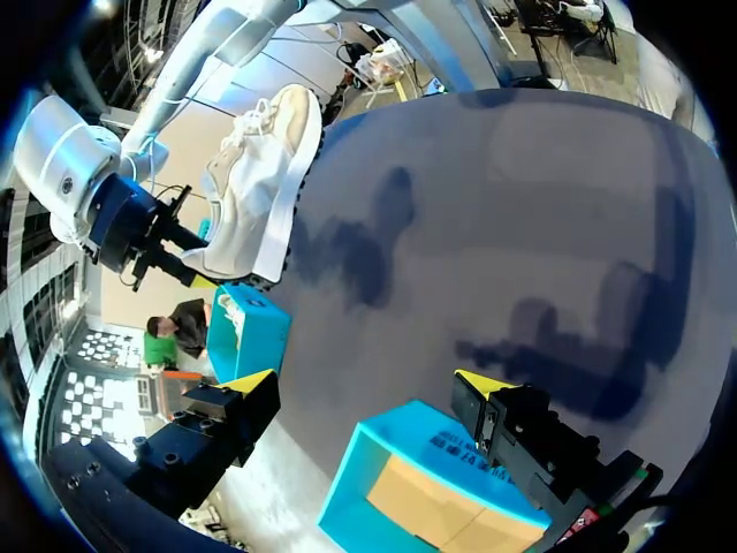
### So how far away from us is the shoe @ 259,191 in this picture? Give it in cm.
Around 22.7 centimeters.

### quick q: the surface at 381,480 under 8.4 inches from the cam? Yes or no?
no

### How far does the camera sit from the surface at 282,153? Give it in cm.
I'd estimate 22.9 centimeters.

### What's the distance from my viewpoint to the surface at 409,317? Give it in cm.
41.1 centimeters from the camera.

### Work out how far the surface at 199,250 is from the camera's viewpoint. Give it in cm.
The surface at 199,250 sits about 21.4 centimeters away.

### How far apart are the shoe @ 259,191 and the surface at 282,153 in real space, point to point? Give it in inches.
Straight line: 2.0 inches.

